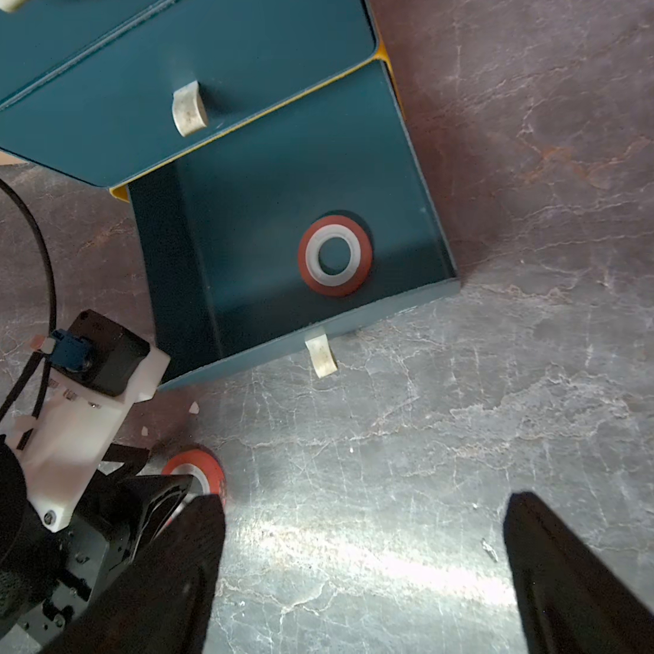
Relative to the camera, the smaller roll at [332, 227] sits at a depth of 27.8 centimeters.
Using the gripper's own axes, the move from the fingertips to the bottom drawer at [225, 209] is 10.6 centimeters to the left, 0.3 centimeters up and 24.1 centimeters forward.
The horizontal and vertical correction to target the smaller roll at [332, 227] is 2.0 centimeters to the left and 0.2 centimeters up.
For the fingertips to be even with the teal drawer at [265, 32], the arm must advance 14.4 centimeters.
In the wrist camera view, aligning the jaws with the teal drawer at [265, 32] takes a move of 4.3 centimeters to the left and 10.5 centimeters up.
